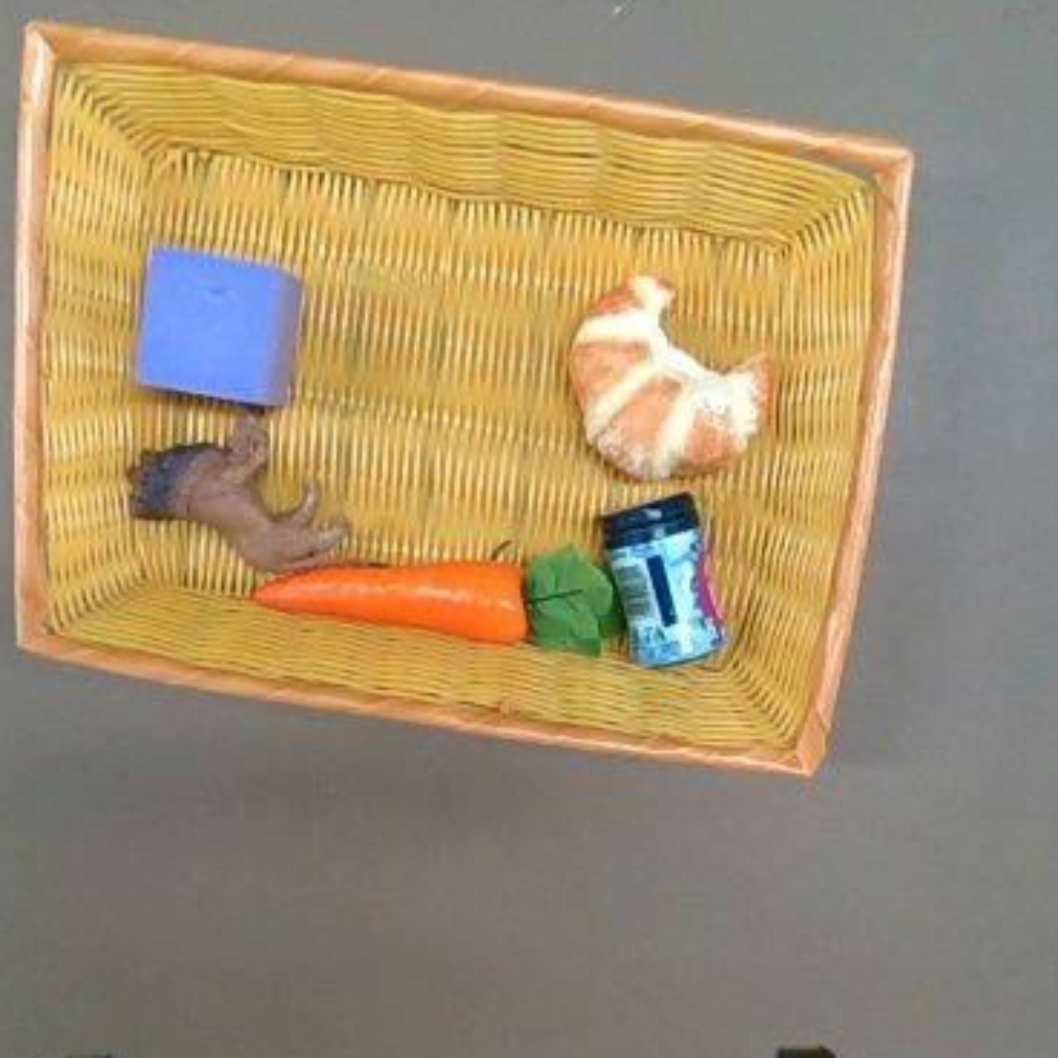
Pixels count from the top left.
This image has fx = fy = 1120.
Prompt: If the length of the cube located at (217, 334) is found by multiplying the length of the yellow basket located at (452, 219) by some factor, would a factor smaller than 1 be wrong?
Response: no

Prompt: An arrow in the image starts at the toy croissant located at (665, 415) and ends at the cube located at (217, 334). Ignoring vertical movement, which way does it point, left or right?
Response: left

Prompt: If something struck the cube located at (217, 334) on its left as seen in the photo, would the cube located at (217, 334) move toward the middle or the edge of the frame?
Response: the middle

